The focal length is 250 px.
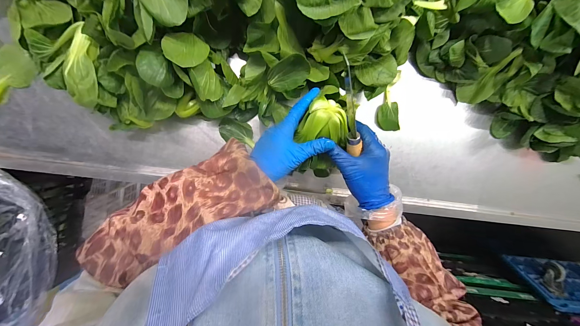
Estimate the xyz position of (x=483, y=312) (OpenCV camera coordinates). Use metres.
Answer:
(0.699, 0.540, 0.894)

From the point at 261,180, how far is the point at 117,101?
0.288 meters

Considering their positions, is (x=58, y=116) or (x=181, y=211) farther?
(x=58, y=116)

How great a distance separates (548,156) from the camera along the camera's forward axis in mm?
524

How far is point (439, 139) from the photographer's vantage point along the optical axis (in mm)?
507

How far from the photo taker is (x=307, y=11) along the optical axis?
300 mm

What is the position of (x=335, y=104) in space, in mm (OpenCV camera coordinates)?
(62, -79, 337)

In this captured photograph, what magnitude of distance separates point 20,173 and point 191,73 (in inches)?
17.30

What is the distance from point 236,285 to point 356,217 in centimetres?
19.4

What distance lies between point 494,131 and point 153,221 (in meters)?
0.632

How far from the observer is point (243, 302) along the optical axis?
184mm

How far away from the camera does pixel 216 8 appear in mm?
344

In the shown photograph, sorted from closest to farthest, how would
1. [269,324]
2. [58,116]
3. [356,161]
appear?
[269,324] < [356,161] < [58,116]

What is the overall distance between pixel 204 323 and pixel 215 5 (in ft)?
1.213

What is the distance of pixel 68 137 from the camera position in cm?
44.4

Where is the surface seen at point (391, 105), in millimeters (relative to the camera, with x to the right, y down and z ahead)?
(196, -111, 476)

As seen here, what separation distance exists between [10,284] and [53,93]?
38.7cm

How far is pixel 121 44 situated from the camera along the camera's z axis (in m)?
0.343

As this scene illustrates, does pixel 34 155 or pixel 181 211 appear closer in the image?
pixel 181 211

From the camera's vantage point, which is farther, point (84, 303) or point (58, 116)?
point (58, 116)

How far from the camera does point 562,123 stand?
0.455m

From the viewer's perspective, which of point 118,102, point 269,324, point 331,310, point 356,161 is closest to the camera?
point 269,324

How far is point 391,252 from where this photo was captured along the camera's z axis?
326 millimetres
